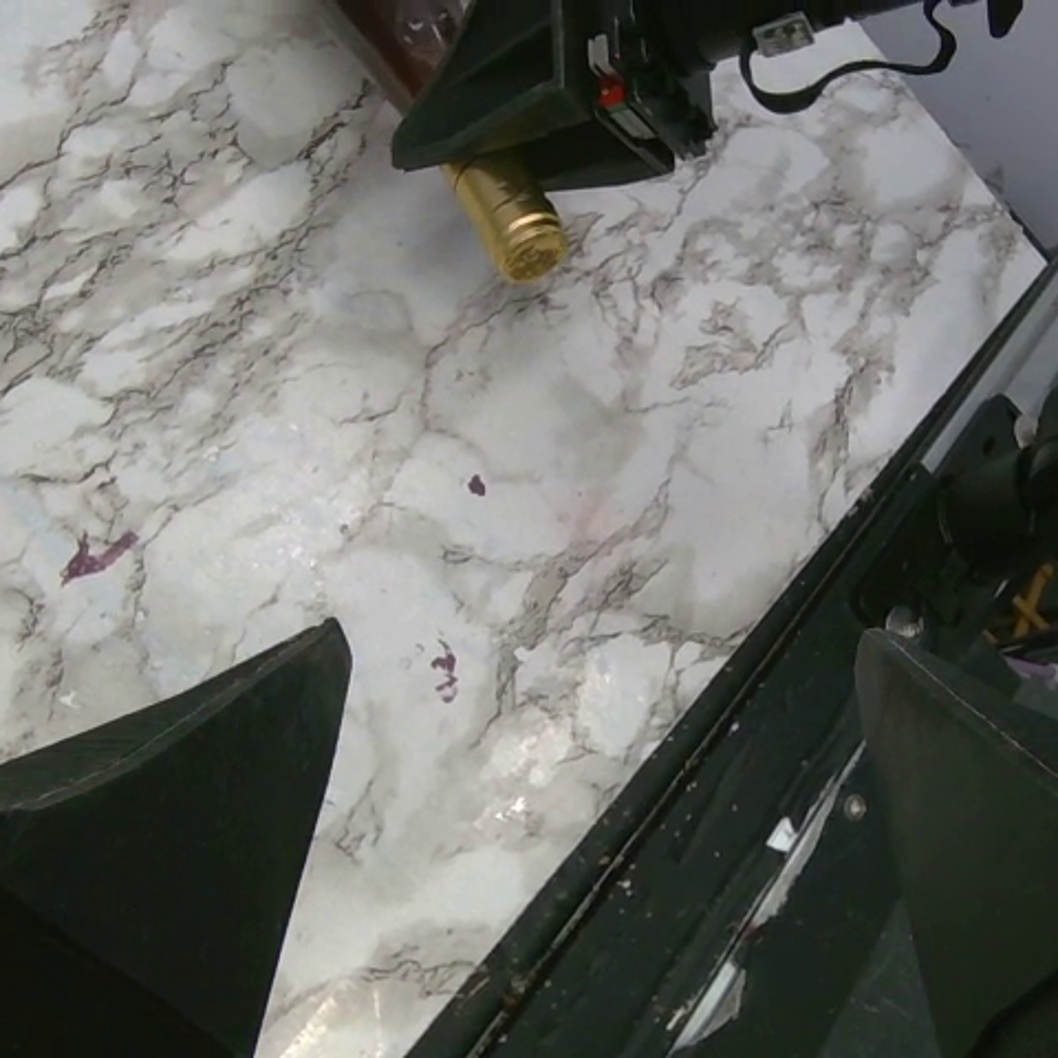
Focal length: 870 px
Which is safer from a crop that removes the bottom part of the photo, the bottle located at 400,38 or the gold cap located at 516,221?
(1) the bottle
(2) the gold cap
Answer: (1)
If a printer prints this photo starting from its top edge, which of the bottle located at 400,38 or the gold cap located at 516,221 gets printed first?
(1) the bottle
(2) the gold cap
Answer: (1)
